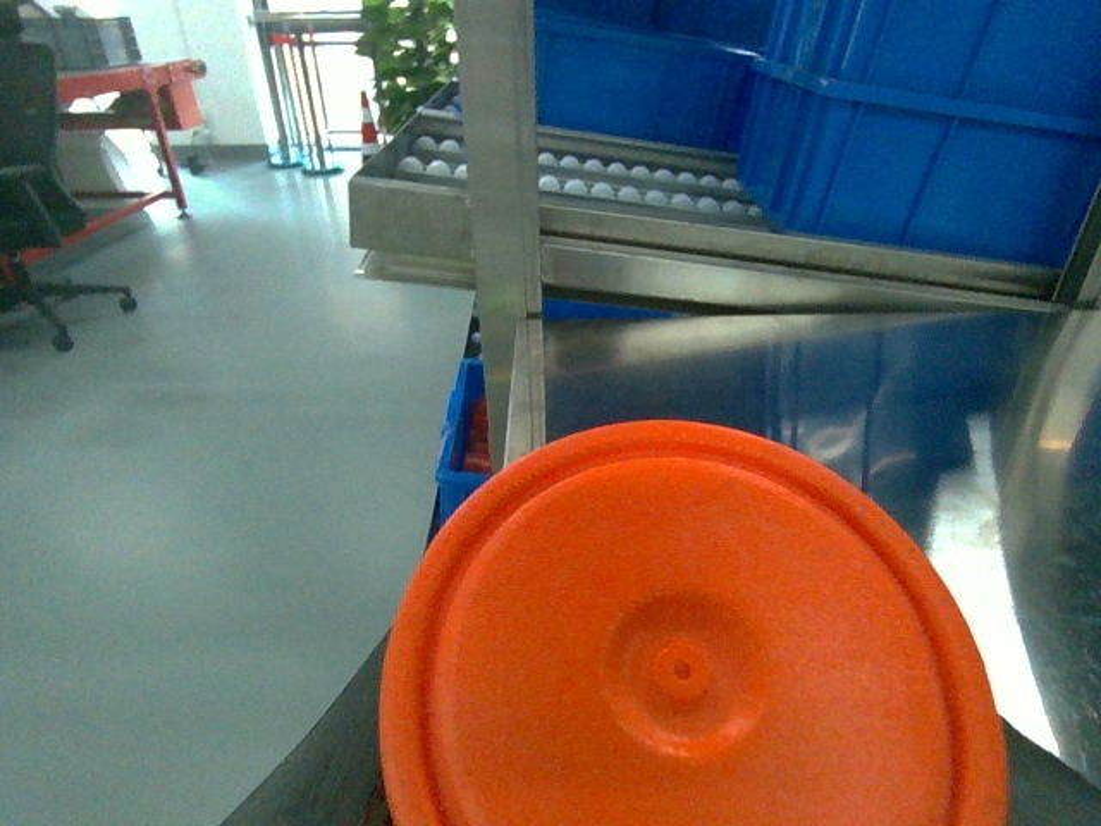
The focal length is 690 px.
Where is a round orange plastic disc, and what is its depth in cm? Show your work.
Position in the image: (666, 627)
Endpoints: (396, 623), (964, 623)
Span in the image = 964 - 396 = 568 px
Actual span ≈ 5.4 cm
Distance = focal length * actual span / span in the image = 690 * 5.4 / 568 = 6.6 cm
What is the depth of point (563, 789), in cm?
6.4
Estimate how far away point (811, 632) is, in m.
0.065
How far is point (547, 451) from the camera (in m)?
0.069
